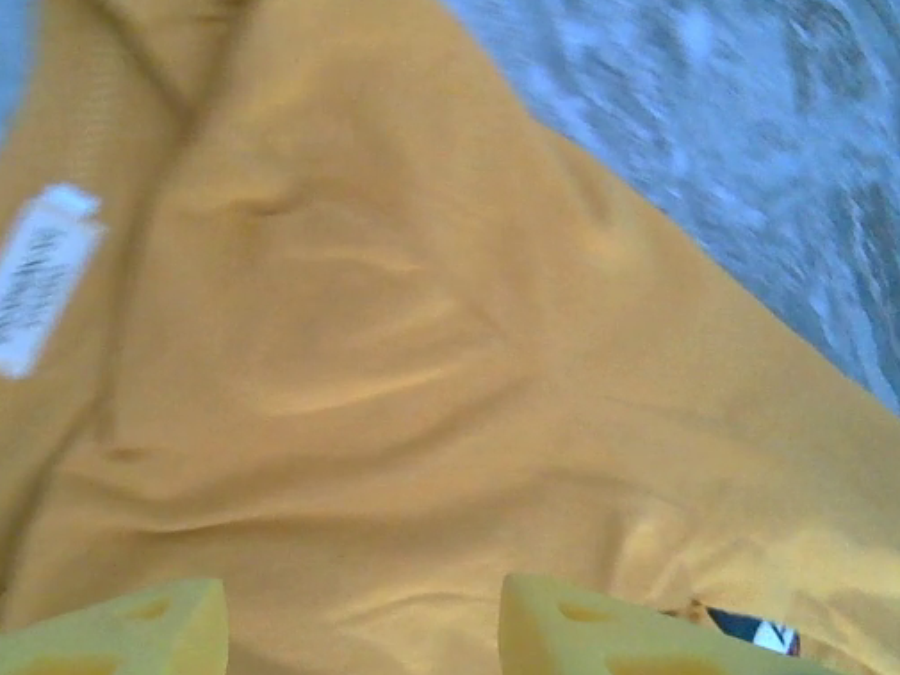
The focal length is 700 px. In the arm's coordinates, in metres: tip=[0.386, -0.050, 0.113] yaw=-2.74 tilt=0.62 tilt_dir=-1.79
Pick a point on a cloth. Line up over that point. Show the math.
Cloth: at (362, 333)
Where the gripper would land: (223, 506)
Error right in the image ≈ 0.038 m
Error up in the image ≈ 0.045 m
Image right, in the arm's axes = (cos(yaw), sin(yaw)) = (cos(-2.74), sin(-2.74)) = (-0.920, -0.391)
Image up, in the arm's axes = (-sin(yaw), cos(yaw)) = (0.391, -0.920)
Move = error right * image right + error up * image up = 0.038 * (-0.920, -0.391) + 0.045 * (0.391, -0.920) = (-0.017, -0.056) m
New position = tip + move = (0.386, -0.050) + (-0.017, -0.056) = (0.369, -0.106) m
Distance to move = sqrt((-0.017)^2 + (-0.056)^2) = 0.059 m
Lined up to begin with (within 0.02 m)? 0.059 >= 0.02, so no
